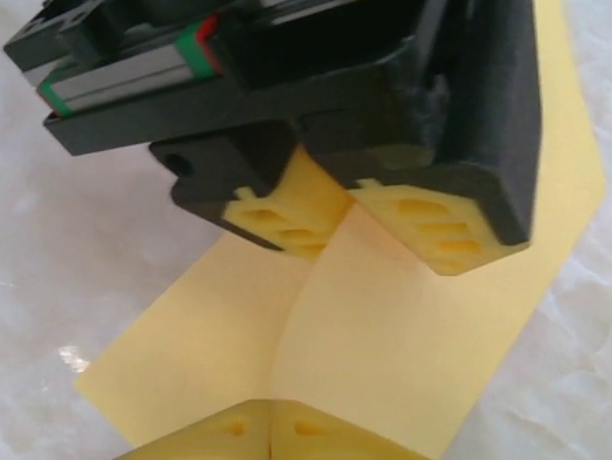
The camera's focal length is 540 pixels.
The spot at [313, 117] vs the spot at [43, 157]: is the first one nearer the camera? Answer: yes
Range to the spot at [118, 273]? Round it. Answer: About 6 inches from the camera.
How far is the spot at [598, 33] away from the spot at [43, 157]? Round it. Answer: Around 10 inches, point to point.
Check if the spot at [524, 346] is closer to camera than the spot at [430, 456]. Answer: no
